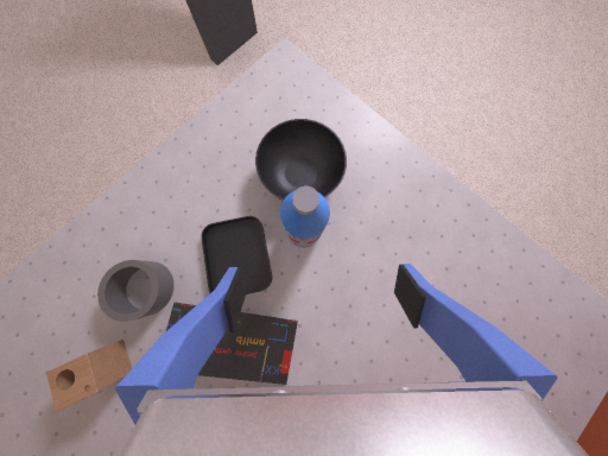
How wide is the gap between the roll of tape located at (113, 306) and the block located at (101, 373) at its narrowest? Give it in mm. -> 45
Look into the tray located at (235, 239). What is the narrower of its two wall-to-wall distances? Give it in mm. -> 108
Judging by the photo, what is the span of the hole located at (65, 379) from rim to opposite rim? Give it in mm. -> 27
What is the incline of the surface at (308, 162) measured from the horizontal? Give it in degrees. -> 3
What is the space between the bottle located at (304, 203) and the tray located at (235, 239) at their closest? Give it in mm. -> 42
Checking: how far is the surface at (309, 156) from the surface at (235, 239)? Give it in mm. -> 223
